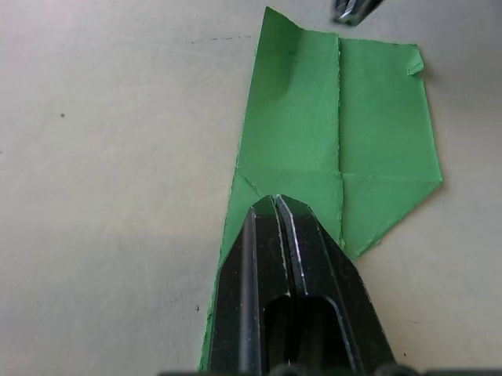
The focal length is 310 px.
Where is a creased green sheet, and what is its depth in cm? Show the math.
Position in the image: (337, 139)
Edge pixels: (241, 136), (440, 173)
Apparent span = sqrt((440 - 241)^2 + (173 - 136)^2) = 202 px
Real span ≈ 7.3 cm
Distance from the camera = focal length * real span / apparent span = 310 * 7.3 / 202 = 11.2 cm
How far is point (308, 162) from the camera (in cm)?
10.9
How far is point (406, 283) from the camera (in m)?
0.09
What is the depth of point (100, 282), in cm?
9.1
